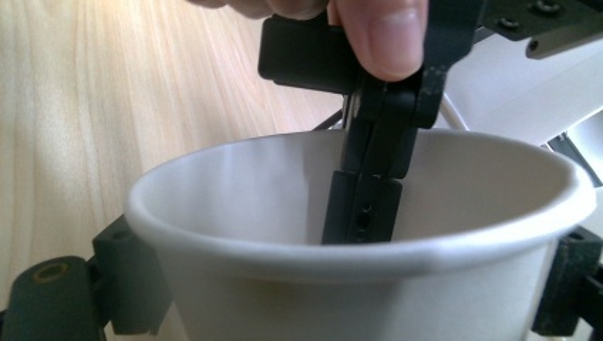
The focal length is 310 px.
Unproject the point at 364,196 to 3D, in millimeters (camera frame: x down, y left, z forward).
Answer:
(7, -17, 83)

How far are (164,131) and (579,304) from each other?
19.4 centimetres

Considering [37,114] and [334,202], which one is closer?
[334,202]

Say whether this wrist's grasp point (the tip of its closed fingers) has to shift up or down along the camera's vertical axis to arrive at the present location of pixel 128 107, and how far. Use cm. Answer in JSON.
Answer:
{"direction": "up", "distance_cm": 4.2}

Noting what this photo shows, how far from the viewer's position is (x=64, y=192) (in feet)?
0.410

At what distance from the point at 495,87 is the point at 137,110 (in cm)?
20.5

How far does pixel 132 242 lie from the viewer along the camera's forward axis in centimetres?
6.3

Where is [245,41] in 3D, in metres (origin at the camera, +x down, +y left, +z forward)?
(-0.154, 0.066, 0.369)

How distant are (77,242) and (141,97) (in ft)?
0.322

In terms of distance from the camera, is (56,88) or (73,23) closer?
(56,88)

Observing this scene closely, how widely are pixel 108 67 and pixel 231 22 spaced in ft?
0.725

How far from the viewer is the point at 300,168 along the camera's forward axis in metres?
0.108

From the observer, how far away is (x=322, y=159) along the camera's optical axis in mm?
108

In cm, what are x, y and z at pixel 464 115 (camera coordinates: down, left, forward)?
(-3.1, -9.4, 17.7)

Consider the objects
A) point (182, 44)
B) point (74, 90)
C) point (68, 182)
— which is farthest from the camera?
point (182, 44)

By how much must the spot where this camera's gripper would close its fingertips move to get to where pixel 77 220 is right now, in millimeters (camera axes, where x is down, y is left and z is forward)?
(14, 99, 11)

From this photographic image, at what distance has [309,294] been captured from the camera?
0.040 meters

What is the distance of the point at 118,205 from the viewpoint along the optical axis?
14.1cm

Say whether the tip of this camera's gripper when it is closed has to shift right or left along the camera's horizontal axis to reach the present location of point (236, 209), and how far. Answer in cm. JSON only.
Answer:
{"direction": "left", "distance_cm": 2.9}

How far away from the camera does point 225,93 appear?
0.271m

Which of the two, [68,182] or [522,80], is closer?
[68,182]

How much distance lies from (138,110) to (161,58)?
0.061 metres

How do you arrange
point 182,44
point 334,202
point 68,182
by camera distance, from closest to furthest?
1. point 334,202
2. point 68,182
3. point 182,44

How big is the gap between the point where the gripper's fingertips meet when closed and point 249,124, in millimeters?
180

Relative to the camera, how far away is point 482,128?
0.576ft

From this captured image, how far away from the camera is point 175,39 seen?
0.815 feet

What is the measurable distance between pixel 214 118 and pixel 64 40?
9.9 cm
